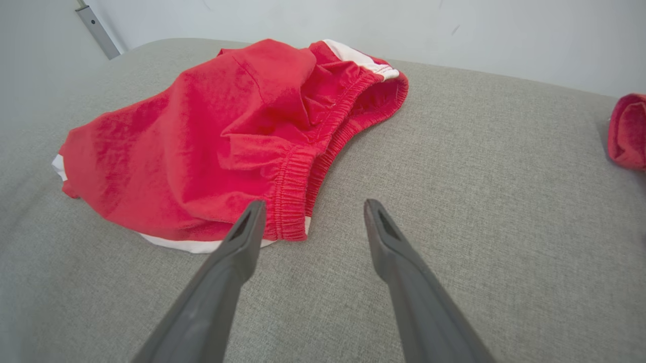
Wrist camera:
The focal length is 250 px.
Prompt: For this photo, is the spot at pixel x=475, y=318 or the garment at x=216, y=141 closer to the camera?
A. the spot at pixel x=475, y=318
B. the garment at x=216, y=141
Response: A

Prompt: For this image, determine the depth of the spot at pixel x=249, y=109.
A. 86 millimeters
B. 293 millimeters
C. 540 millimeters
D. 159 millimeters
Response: D

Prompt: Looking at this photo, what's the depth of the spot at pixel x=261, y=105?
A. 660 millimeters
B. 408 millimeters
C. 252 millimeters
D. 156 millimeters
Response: D

